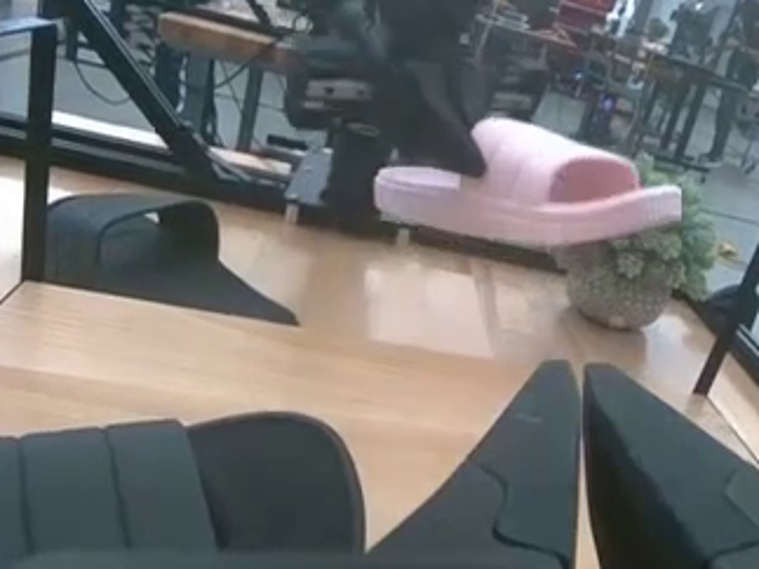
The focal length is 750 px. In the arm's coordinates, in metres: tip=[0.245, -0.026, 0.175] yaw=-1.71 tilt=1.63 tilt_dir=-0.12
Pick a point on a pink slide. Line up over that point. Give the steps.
Pink slide: at (558, 196)
Going straight down, the gripper lands: below the picture
Offset right in the picture ≈ 0.033 m
Offset up in the picture ≈ 0.338 m
Picture right, in the arm's axes = (cos(yaw), sin(yaw)) = (cos(-1.71), sin(-1.71)) = (-0.139, -0.990)
Picture up, in the arm's axes = (-sin(yaw), cos(yaw)) = (0.990, -0.139)
Move = offset right × picture right + offset up × picture up = 0.033 × (-0.139, -0.990) + 0.338 × (0.990, -0.139) = (0.330, -0.080) m
Target = tip + move = (0.245, -0.026) + (0.330, -0.080) = (0.575, -0.106) m
Length of the move = √(0.330² + (-0.080)²) = 0.340 m
Lined up already (within 0.02 m)? 0.340 ≥ 0.02, so no
